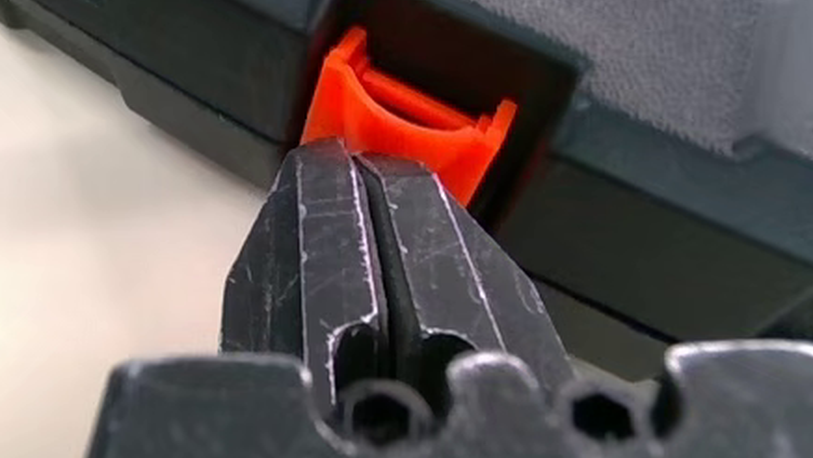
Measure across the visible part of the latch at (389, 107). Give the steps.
True span ≈ 2.8 cm
Edges: (317, 79), (499, 150)
Span in pixels = sqrt((499 - 317)^2 + (150 - 79)^2) = 195 px
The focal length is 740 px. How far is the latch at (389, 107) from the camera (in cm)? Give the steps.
Distance from the camera = focal length * true span / span in pixels = 740 * 2.8 / 195 = 10.6 cm
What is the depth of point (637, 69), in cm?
9.9
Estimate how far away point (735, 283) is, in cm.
9.5
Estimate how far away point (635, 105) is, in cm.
9.5
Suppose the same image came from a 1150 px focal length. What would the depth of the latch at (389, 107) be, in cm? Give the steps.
Distance from the camera = focal length * true span / span in pixels = 1150 * 2.8 / 195 = 16.5 cm
